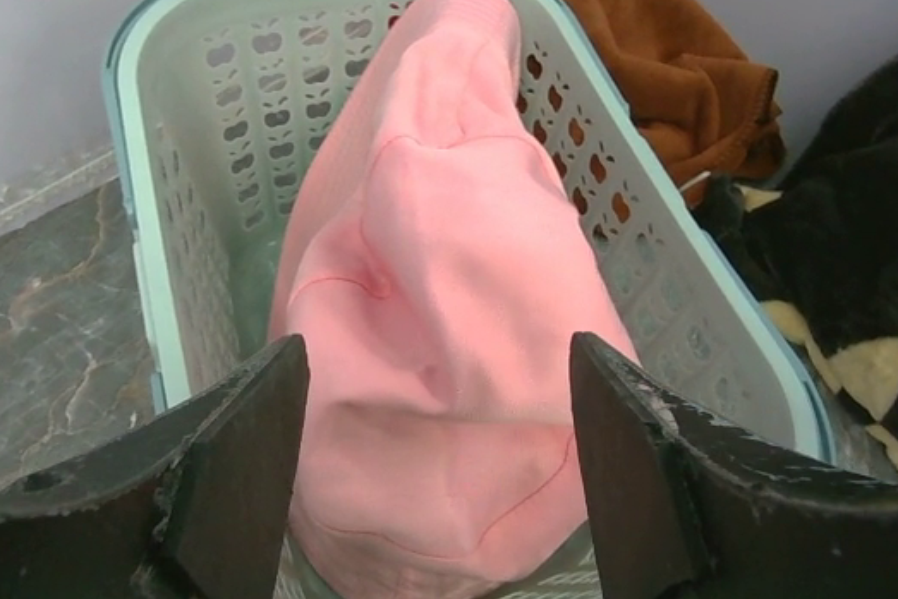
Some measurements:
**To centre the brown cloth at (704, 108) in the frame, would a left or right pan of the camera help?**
right

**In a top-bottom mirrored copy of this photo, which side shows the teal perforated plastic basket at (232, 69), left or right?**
left

